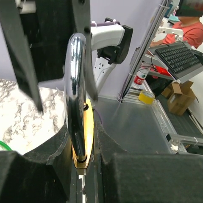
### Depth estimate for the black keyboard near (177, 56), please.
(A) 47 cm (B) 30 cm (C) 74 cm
C

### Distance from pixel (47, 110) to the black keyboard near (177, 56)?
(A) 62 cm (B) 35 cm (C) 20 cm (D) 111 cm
A

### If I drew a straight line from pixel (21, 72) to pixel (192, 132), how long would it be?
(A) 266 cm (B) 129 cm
A

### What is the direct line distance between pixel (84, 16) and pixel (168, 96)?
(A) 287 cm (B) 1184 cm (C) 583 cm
A

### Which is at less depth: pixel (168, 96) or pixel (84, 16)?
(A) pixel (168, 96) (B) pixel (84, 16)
B

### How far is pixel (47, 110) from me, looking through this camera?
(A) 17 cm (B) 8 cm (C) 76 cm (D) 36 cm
C

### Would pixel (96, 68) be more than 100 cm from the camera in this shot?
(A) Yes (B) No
B

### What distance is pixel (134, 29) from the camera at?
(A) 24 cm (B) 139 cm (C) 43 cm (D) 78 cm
D

